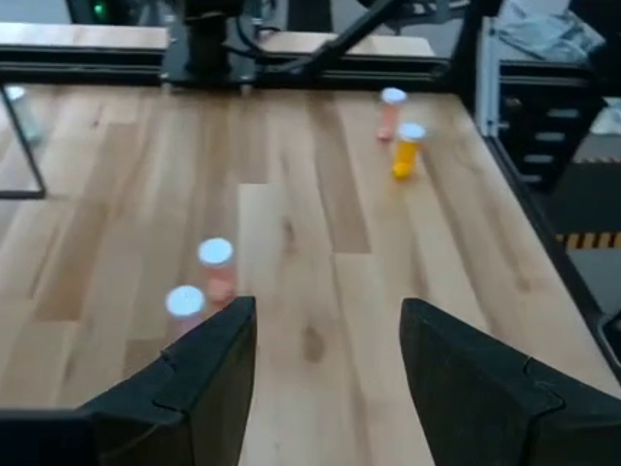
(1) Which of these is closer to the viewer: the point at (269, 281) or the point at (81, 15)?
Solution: The point at (269, 281).
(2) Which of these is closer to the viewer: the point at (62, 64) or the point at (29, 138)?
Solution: The point at (29, 138).
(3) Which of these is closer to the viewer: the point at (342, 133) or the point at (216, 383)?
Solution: The point at (216, 383).
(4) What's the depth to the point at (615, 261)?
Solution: About 72.2 in.
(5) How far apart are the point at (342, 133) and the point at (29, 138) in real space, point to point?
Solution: About 15.0 in.
